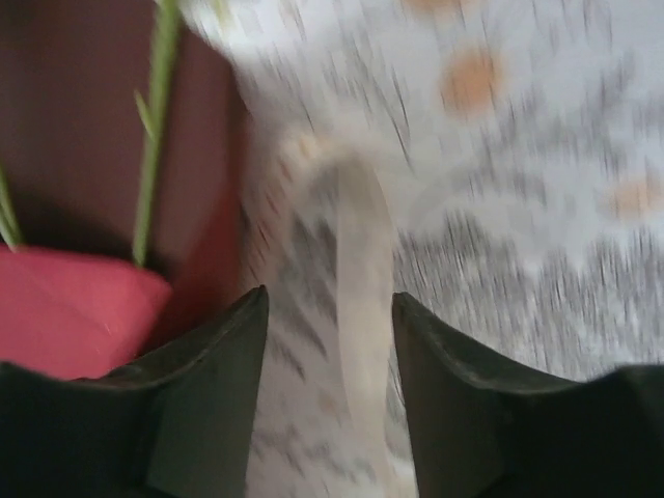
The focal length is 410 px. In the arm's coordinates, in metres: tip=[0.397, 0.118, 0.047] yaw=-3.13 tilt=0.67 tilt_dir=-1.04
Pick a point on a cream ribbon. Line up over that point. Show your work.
Cream ribbon: pixel (365, 232)
Going straight down, the gripper lands at: (358, 270)
Error right in the image ≈ 0.003 m
Error up in the image ≈ 0.017 m
Image right, in the arm's axes = (cos(yaw), sin(yaw)) = (cos(-3.13), sin(-3.13)) = (-1.000, -0.012)
Image up, in the arm's axes = (-sin(yaw), cos(yaw)) = (0.012, -1.000)
Move = error right * image right + error up * image up = 0.003 * (-1.000, -0.012) + 0.017 * (0.012, -1.000) = (-0.003, -0.017) m
Goal = tip + move = (0.397, 0.118) + (-0.003, -0.017) = (0.394, 0.101) m
Length of the move = sqrt((-0.003)^2 + (-0.017)^2) = 0.017 m
Lined up to begin with (within 0.02 m)? 0.017 < 0.02, so yes
